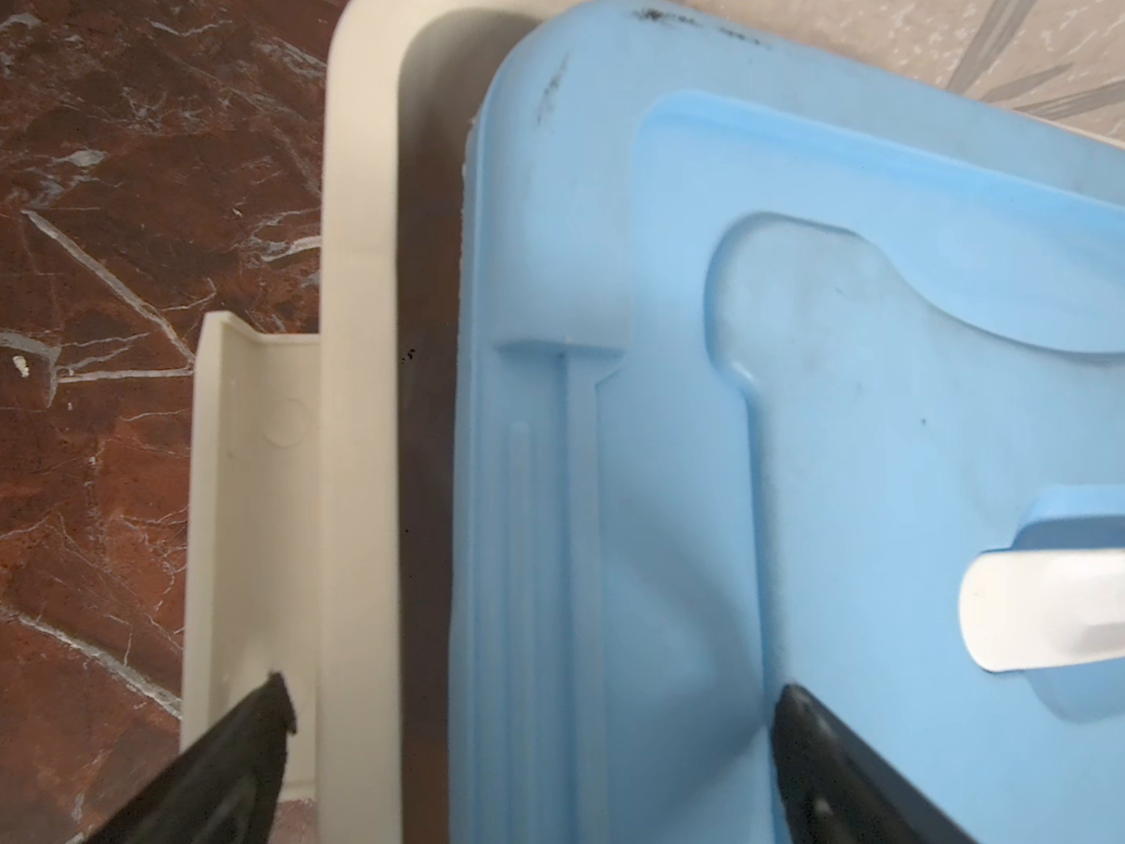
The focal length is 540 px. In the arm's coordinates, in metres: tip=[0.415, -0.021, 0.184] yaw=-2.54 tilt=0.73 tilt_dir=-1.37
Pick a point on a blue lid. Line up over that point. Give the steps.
Blue lid: pixel (861, 333)
Where the gripper would land: (523, 722)
Gap right in the picture ≈ 0.073 m
Gap up in the picture ≈ 0.069 m
Picture right, in the arm's axes = (cos(yaw), sin(yaw)) = (cos(-2.54), sin(-2.54)) = (-0.824, -0.566)
Picture up, in the arm's axes = (-sin(yaw), cos(yaw)) = (0.566, -0.824)
Move = gap right × picture right + gap up × picture up = 0.073 × (-0.824, -0.566) + 0.069 × (0.566, -0.824) = (-0.021, -0.098) m
Target = tip + move = (0.415, -0.021) + (-0.021, -0.098) = (0.394, -0.119) m
Distance to move = √((-0.021)² + (-0.098)²) = 0.100 m
Lined up before the move (within 0.02 m)? 0.100 ≥ 0.02, so no
